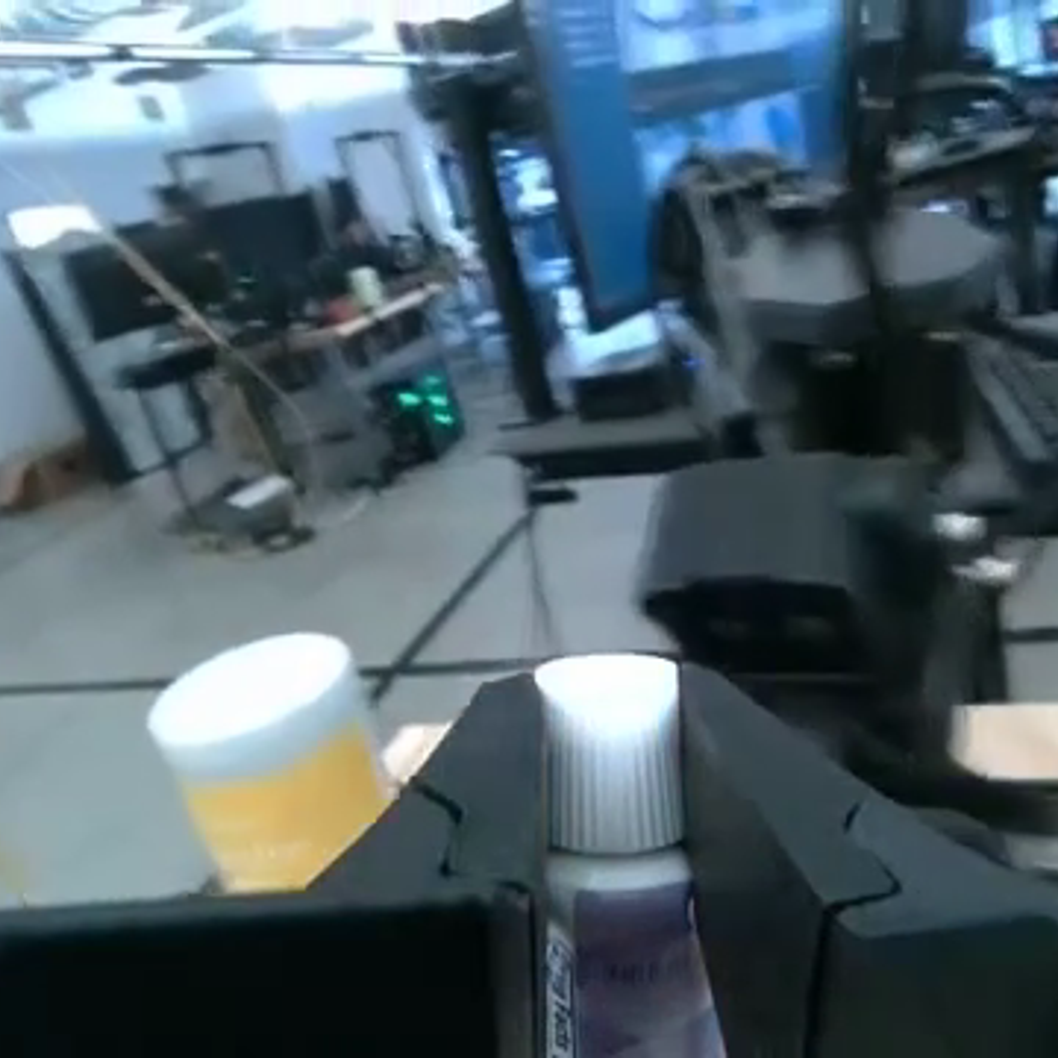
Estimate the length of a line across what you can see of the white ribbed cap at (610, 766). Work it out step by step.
Physical span ≈ 2.0 cm
Edge pixels: (605, 655), (614, 852)
Apparent span = √((614 - 605)² + (852 - 655)²) = 197 px
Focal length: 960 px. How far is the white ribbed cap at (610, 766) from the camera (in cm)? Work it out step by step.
Depth = focal length × physical span / apparent span = 960 × 2.0 / 197 = 9.7 cm
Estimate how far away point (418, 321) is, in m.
5.336
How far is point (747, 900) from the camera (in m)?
0.078
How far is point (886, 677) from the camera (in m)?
0.211
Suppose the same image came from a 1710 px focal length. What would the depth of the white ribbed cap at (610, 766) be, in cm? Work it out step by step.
Depth = focal length × physical span / apparent span = 1710 × 2.0 / 197 = 17.4 cm
